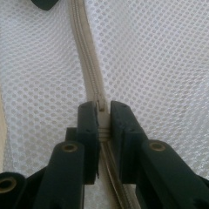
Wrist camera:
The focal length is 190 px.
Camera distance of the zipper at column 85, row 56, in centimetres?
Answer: ~11.3 centimetres
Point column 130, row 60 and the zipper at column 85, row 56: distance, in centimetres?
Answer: ~3.4 centimetres
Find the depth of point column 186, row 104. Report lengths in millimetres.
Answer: ~122 millimetres
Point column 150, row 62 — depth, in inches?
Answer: ~5.5 inches
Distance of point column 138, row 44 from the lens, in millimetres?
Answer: ~142 millimetres
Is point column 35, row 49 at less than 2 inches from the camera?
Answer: No
